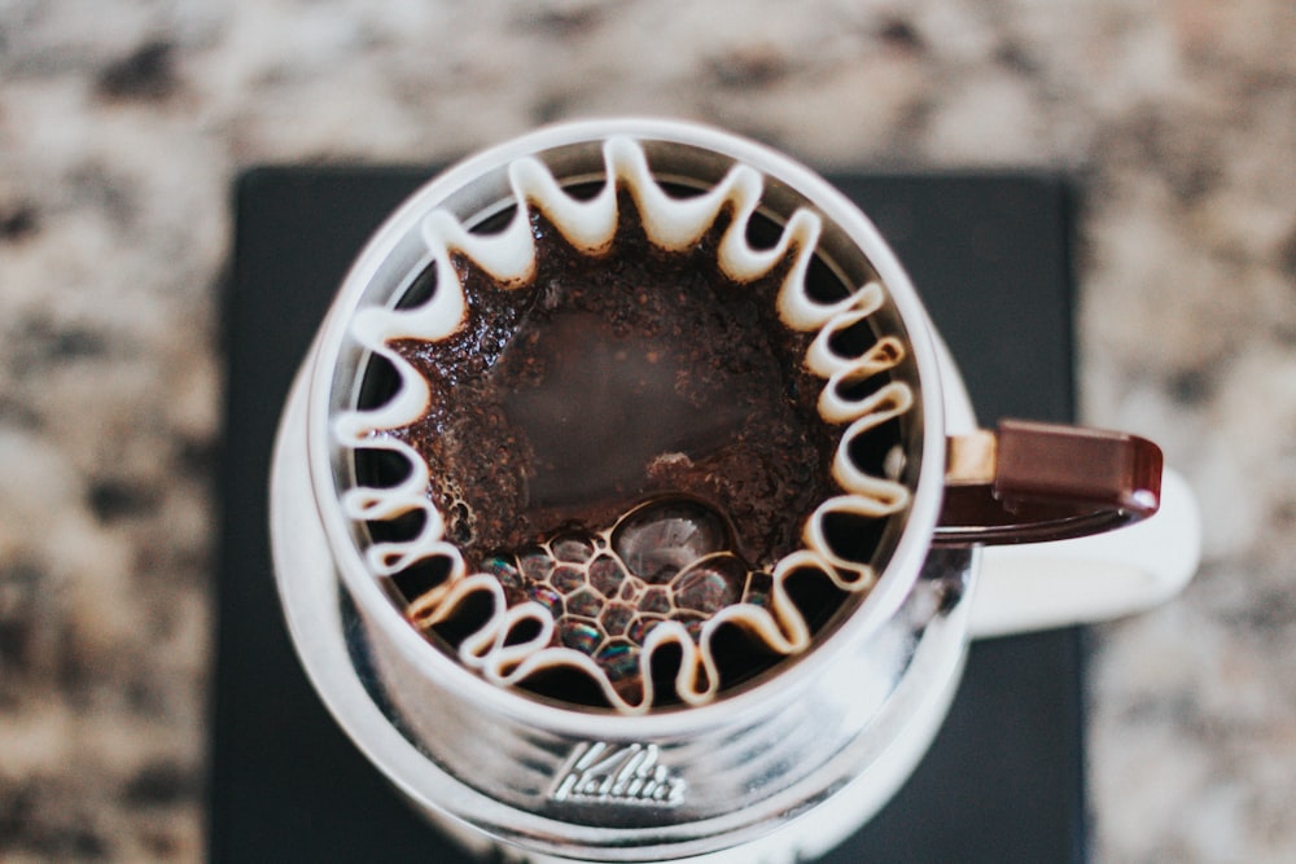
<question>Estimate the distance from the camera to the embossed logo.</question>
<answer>13.8 inches</answer>
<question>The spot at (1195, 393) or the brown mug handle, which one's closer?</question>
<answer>the brown mug handle</answer>
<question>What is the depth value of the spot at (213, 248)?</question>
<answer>18.4 inches</answer>
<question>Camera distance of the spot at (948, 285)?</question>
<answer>16.7 inches</answer>
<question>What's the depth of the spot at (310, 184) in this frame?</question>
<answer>16.9 inches</answer>
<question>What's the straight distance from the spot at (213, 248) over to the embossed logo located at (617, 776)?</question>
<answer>7.9 inches</answer>
